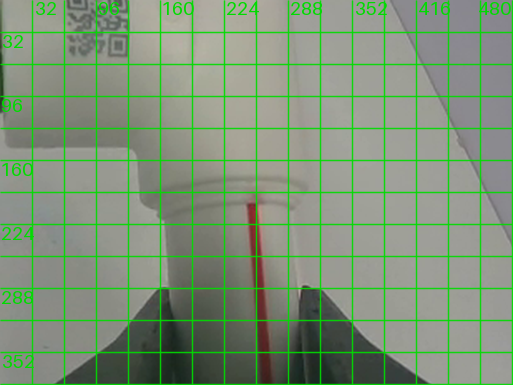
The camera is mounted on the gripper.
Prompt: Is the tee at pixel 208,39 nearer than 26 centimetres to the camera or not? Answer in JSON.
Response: {"value": true}

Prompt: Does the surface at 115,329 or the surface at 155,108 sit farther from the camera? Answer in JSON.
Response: {"value": "surface at 115,329"}

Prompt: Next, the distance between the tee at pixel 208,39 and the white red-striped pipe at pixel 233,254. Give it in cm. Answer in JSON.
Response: {"value_cm": 3.9}

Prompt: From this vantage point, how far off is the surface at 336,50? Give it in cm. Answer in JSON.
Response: {"value_cm": 62.6}

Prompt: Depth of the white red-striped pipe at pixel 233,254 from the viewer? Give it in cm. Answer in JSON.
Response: {"value_cm": 11.7}

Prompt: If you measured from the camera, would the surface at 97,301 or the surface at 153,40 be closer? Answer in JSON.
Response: {"value": "surface at 153,40"}

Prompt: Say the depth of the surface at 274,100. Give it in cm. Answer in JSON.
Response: {"value_cm": 12.2}

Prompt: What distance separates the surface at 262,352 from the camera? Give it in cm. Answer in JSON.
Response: {"value_cm": 11.6}

